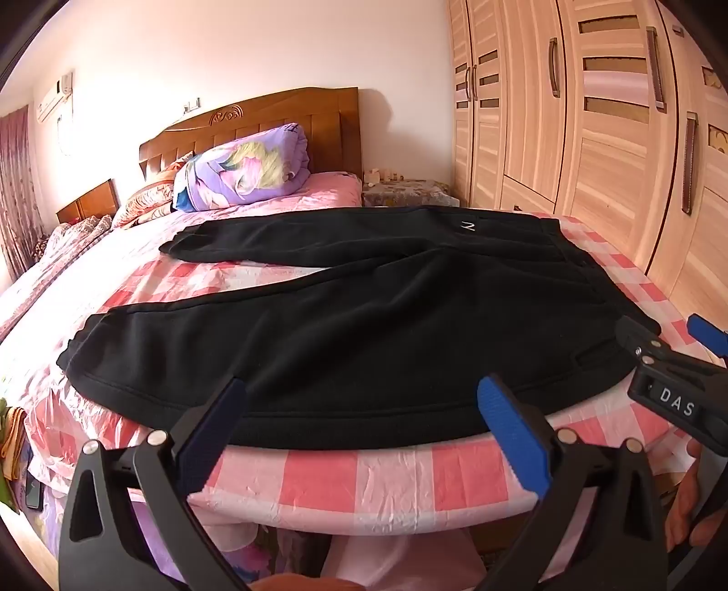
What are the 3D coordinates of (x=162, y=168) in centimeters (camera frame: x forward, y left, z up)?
(156.8, 153.2, 101.0)

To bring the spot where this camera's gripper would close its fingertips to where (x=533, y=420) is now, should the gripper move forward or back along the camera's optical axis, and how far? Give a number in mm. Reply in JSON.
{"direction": "back", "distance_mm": 57}

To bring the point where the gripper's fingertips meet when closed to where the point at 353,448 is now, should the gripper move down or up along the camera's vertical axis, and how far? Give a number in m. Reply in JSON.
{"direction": "down", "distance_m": 0.080}

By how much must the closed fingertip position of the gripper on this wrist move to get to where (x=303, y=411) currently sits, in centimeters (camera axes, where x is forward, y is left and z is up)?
(9.5, 5.1, -6.0)

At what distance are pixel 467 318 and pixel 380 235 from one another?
23.2 centimetres

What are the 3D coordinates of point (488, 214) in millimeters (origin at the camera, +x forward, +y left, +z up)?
(538, -265, 183)

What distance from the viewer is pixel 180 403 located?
229 mm

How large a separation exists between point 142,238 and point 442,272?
1336mm

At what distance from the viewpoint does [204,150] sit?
5.011 ft

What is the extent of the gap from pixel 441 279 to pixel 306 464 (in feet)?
0.852

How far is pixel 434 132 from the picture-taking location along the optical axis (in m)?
1.611

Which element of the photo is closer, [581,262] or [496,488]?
[496,488]

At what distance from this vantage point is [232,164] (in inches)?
43.77

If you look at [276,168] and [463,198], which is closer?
[276,168]

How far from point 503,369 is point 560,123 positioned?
808mm

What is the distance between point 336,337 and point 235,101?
203.2 cm

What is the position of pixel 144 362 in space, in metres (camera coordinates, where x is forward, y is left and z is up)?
(0.267, 0.273, -0.076)

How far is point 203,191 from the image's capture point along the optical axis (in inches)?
44.94

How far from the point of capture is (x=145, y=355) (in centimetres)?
27.7

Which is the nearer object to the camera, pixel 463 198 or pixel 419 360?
pixel 419 360

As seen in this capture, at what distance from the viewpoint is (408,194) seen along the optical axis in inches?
58.86

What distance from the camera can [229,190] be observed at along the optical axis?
114.8 centimetres

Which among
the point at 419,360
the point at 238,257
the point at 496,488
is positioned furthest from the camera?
the point at 238,257

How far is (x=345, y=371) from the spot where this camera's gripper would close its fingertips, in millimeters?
134

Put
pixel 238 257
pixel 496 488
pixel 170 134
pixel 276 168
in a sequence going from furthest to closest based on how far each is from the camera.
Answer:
pixel 170 134
pixel 276 168
pixel 238 257
pixel 496 488

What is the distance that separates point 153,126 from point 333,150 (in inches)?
62.72

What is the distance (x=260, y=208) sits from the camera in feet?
3.624
